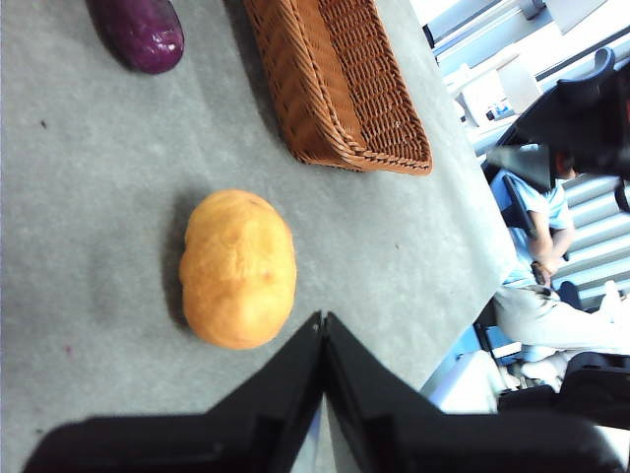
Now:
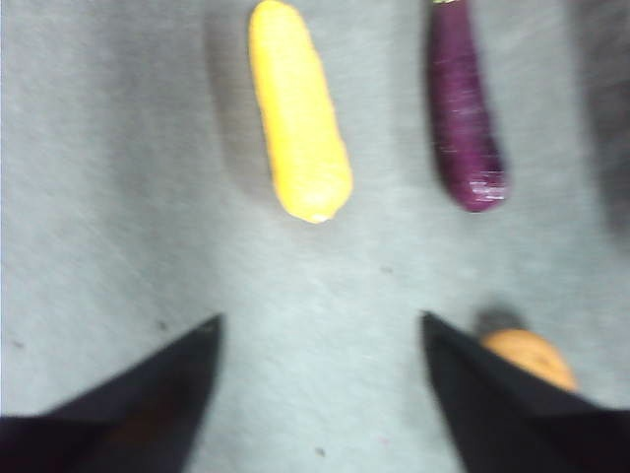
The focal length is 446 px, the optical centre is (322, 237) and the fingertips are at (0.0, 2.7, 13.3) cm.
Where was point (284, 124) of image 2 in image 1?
out of view
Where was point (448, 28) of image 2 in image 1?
out of view
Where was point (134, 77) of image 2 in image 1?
out of view
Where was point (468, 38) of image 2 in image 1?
out of view
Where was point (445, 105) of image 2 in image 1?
out of view
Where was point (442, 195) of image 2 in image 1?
[110, 59]
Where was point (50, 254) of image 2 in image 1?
out of view
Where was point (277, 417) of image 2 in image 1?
out of view
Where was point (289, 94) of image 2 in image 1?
out of view
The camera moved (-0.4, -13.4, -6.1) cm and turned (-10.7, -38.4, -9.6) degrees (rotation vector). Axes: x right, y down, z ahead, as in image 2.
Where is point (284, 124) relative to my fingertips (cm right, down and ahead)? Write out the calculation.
In image 1: out of view, so can't triangulate
Depth ≈ 26.2 cm
Right of the camera = (x − centre x) × depth / focal length = (284 − 322) × 26.2 / 446 = -2.2 cm
Down from the camera = (y − centre y) × depth / focal length = (124 − 237) × 26.2 / 446 = -6.6 cm
Offset = (right, down, depth) − fingertips = (-2.2, -6.6, 26.2) − (0.0, 2.7, 13.3) = (-2.2, -9.3, 12.9) cm
Between the fingers? no
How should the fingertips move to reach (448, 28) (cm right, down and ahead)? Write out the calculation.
In image 1: out of view, so can't triangulate
Depth ≈ 30.6 cm
Right of the camera = (x − centre x) × depth / focal length = (448 − 322) × 30.6 / 446 = 8.6 cm
Down from the camera = (y − centre y) × depth / focal length = (28 − 237) × 30.6 / 446 = -14.3 cm
Offset = (right, down, depth) − fingertips = (8.6, -14.3, 30.6) − (0.0, 2.7, 13.3) = (8.6, -17.0, 17.3) cm
Between the fingers? no
